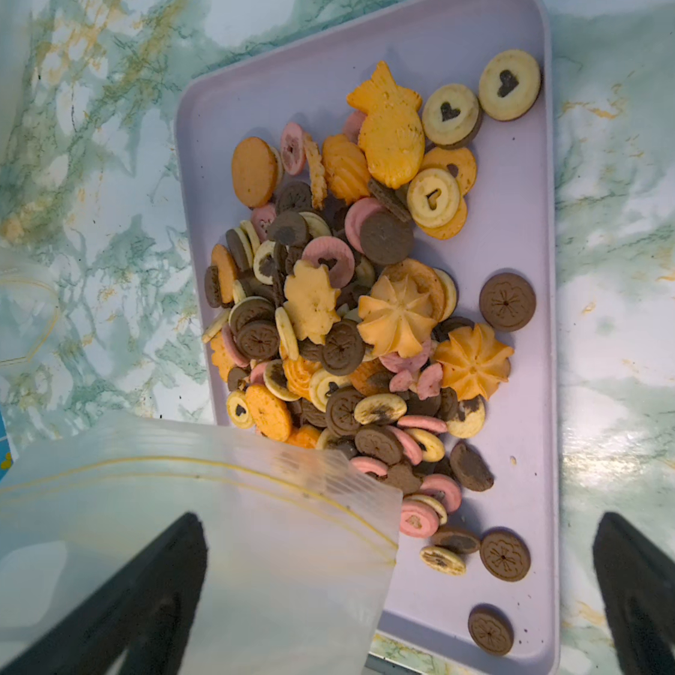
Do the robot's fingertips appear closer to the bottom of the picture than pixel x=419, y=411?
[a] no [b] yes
b
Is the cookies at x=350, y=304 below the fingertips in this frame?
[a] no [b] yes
a
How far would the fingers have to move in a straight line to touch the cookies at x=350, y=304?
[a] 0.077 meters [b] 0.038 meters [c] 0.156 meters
c
